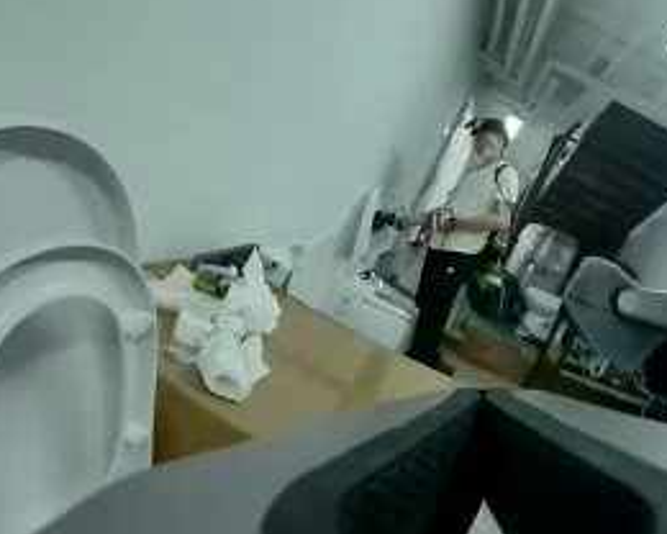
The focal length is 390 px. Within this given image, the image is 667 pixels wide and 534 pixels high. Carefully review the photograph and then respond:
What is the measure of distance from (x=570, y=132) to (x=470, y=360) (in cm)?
271.6

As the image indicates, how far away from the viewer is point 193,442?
614 millimetres

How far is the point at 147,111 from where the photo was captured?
2.354ft

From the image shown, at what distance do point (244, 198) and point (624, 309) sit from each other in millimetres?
1104

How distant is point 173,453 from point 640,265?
166.29 inches

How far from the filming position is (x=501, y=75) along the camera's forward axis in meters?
3.057

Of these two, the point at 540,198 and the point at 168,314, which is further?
the point at 540,198

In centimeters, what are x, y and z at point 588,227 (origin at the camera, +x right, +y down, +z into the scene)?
(283.6, -38.9, 370.6)

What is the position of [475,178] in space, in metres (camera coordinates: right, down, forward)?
(0.752, -0.476, 1.958)

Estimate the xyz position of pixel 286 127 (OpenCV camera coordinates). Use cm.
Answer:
(-15.9, -41.8, 117.5)

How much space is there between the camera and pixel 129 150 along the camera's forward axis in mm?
733

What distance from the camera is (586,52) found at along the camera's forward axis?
7.767ft

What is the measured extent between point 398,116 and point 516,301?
7.301ft

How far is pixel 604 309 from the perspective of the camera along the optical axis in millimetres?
270

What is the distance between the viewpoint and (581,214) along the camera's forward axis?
148.36 inches

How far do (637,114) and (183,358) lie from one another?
3549 millimetres

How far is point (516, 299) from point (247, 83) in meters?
3.205

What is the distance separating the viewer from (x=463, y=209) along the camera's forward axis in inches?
77.55

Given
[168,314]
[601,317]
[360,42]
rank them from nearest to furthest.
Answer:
[601,317], [168,314], [360,42]

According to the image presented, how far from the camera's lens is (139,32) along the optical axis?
23.39 inches

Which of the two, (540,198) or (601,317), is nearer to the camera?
(601,317)

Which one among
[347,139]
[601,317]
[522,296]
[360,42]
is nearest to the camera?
[601,317]

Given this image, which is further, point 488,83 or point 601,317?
point 488,83
